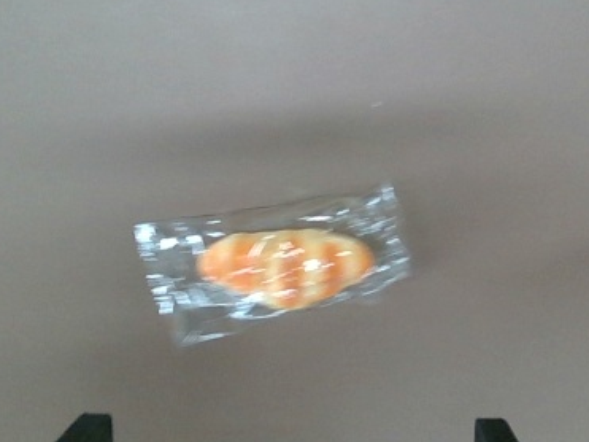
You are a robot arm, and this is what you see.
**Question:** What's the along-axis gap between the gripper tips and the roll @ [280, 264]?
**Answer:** Around 32.4 centimetres forward.

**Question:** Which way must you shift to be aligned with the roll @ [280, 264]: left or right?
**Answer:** Easy: left.

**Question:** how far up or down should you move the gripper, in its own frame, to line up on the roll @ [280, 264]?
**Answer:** Move 5.5 centimetres down.

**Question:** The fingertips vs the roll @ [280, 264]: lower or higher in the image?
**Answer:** In the image, the fingertips appear lower than the roll @ [280, 264].

